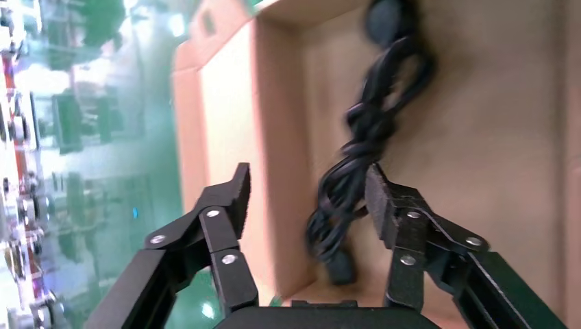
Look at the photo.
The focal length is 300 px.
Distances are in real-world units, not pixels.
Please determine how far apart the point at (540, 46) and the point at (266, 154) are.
183 mm.

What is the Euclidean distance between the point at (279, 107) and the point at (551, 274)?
208 mm.

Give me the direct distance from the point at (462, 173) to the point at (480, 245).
100 mm.

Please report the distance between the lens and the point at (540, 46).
155 mm.

